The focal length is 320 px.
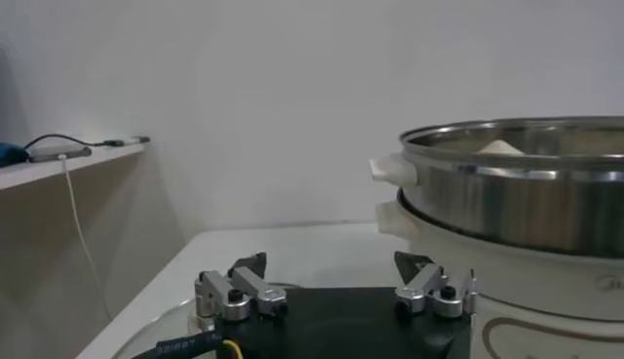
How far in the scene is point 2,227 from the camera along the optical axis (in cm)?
79.9

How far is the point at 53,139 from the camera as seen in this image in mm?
581

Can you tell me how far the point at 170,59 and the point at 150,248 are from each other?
0.44 meters

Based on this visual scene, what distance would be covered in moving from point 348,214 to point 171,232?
424 mm

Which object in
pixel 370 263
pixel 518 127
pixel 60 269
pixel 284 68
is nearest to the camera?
pixel 518 127

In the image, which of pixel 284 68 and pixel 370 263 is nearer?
pixel 370 263

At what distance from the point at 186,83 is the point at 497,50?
621 millimetres

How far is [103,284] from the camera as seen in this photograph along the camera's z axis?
82.4 cm

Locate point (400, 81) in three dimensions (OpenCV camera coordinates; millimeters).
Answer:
(175, -205, 636)

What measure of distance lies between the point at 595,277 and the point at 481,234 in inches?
3.14

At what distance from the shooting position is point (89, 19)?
0.65m

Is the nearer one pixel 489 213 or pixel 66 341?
pixel 489 213

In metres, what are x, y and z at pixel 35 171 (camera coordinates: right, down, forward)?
(-0.394, -0.019, 0.454)

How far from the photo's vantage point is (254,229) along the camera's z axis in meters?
0.74

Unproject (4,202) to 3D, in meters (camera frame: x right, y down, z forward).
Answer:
(-0.752, 0.043, 0.780)

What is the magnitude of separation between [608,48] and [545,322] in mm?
602

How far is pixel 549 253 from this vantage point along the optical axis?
0.24 m

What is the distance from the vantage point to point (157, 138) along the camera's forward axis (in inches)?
27.89

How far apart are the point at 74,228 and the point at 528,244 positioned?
0.93m

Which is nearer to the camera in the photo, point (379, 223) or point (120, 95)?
point (379, 223)

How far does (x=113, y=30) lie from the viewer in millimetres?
655

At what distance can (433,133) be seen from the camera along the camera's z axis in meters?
0.45

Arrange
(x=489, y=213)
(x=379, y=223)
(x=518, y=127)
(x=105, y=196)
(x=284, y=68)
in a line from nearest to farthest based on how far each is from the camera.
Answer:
1. (x=489, y=213)
2. (x=379, y=223)
3. (x=518, y=127)
4. (x=284, y=68)
5. (x=105, y=196)
